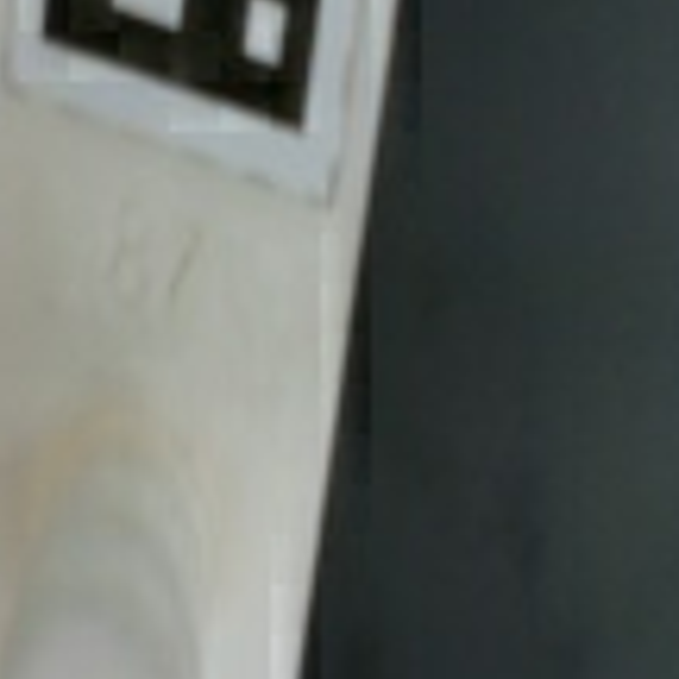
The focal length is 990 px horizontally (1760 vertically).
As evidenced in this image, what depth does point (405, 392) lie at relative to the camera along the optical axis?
18.7cm

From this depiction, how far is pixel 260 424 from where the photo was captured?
3.08 inches

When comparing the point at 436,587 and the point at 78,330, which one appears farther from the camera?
the point at 436,587

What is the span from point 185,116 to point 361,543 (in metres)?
0.124

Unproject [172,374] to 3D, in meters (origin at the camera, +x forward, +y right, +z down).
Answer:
(0.077, -0.013, 0.002)

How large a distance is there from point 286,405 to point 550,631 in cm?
13.2

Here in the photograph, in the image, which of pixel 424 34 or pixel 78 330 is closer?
pixel 78 330

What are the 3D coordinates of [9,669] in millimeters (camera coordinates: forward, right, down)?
(67, -22, 13)

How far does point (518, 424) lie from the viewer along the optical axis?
19.0cm

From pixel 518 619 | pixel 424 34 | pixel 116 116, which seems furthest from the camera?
pixel 518 619

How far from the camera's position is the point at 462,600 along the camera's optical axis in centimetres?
19.7

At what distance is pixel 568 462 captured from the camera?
19.2 cm

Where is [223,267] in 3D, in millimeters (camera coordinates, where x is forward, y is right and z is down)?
(76, -9, -3)

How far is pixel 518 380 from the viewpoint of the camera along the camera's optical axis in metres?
0.188

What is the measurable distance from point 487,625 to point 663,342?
0.145 ft

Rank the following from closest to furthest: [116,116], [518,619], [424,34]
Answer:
[116,116] → [424,34] → [518,619]

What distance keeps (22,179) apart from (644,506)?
14.8 centimetres

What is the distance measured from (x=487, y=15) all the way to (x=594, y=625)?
0.071 m

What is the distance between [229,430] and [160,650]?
0.045ft

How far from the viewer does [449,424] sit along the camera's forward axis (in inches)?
7.44

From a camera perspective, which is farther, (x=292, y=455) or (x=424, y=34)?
(x=424, y=34)

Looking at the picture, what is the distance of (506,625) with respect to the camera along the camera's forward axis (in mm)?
198

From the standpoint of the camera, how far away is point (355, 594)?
0.195 m
